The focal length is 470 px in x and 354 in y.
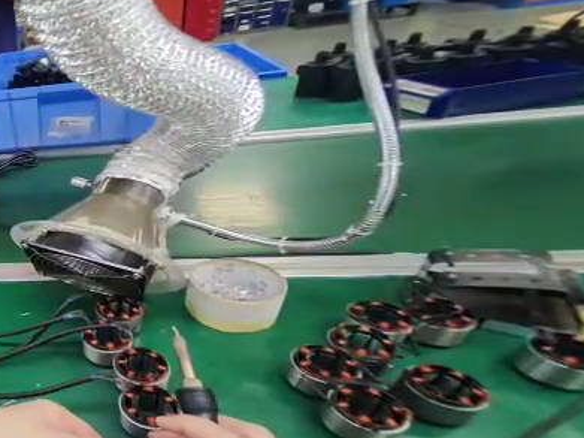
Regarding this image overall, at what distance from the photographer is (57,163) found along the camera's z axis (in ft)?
2.769

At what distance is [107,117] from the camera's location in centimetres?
87.7

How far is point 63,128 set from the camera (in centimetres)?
84.8

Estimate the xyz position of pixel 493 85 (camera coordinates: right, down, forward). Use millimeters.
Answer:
(282, -294, 1135)

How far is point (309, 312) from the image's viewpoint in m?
0.620

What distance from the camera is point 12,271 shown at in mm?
502

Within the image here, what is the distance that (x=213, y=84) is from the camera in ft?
1.421

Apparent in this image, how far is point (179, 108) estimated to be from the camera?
1.449ft

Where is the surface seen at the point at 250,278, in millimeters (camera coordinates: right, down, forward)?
(-31, 83, 576)

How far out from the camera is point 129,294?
1.628ft

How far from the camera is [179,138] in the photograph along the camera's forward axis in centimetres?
52.0

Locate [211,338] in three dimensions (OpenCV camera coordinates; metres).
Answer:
(-0.064, 0.161, 0.541)
